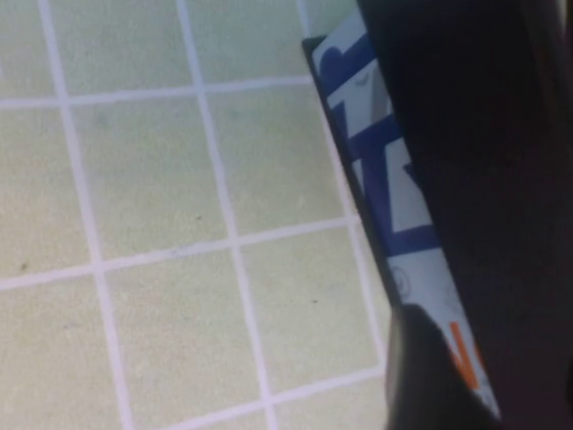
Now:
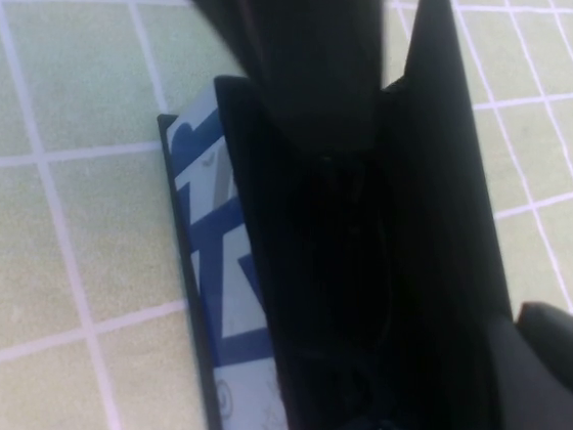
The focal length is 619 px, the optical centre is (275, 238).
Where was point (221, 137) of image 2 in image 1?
moved
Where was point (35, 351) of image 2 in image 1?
[312, 231]
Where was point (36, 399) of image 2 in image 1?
[312, 267]
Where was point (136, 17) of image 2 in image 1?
out of view
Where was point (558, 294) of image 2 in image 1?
out of view
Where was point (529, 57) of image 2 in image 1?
out of view
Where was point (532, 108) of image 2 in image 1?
out of view
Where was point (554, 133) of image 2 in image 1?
out of view
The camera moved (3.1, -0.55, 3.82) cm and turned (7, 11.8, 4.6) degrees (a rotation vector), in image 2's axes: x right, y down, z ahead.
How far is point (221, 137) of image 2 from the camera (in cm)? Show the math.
Same point in image 1: it moved, so can't triangulate
Estimated depth ≈ 15.1 cm
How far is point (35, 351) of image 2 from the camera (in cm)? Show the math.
Same point in image 1: (312, 231)
Lens distortion: small
Corrected for the turn = (312, 231) rotated by (-7, -11.8, -4.6) degrees = (186, 310)
Disparity in x = 186 - 35 = 151 px
Pixels from centre = 186 - 275 = -89 px
Depth = (focal length * move right - pixels from centre * move ahead) / disparity = (619 * 3.1 - (-89) * 3.82) / 151 = (1918.9 - (-339.98)) / 151 = 2258.88 / 151 = 15.0 cm
